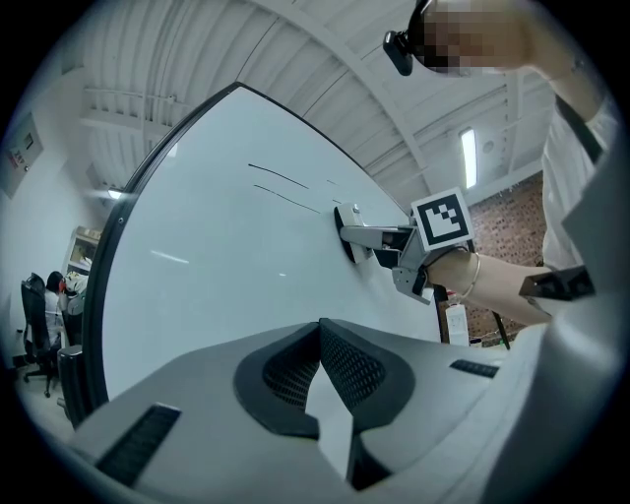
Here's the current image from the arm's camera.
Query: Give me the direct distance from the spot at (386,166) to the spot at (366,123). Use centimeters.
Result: approximately 49.4 cm
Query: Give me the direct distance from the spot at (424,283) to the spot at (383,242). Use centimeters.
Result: approximately 8.6 cm
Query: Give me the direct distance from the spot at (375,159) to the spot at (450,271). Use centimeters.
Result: approximately 152.7 cm
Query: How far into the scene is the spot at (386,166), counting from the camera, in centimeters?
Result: approximately 131.6 cm
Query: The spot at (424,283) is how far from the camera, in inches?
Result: approximately 7.3 in
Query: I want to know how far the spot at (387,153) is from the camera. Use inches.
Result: approximately 47.0 in
